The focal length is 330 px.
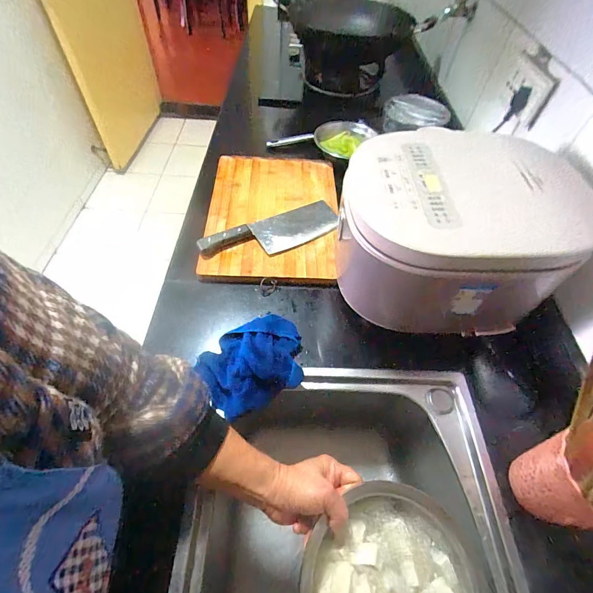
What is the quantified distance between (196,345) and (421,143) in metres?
0.450

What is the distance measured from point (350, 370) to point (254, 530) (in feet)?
0.965

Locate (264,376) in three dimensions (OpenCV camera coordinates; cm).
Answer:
(-4.5, 11.1, 45.5)

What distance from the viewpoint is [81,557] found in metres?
0.201

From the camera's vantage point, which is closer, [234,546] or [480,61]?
[234,546]

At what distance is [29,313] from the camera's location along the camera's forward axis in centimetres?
19.4

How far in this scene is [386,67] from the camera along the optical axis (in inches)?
47.22

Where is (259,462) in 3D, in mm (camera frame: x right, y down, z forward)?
(-40, 180, 356)

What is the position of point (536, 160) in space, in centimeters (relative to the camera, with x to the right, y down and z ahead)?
(34.0, -19.3, 46.6)

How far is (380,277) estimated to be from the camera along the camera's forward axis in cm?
54.4

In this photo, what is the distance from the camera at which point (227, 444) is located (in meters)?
0.341

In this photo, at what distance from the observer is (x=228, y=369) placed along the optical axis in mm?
462

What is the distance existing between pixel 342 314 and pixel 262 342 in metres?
0.138

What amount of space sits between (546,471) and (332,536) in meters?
0.247

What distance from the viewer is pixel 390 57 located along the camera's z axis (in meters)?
1.159

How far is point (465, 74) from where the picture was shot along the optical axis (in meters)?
1.089

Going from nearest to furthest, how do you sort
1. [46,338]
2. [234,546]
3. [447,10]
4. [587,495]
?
[46,338] < [587,495] < [234,546] < [447,10]

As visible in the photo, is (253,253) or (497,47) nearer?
(253,253)

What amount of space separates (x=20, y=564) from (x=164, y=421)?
0.447 ft

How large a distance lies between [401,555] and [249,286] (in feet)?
1.370

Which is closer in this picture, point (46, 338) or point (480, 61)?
point (46, 338)

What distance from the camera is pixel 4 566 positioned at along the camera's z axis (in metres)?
0.152

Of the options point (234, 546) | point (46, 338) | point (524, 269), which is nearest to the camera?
point (46, 338)
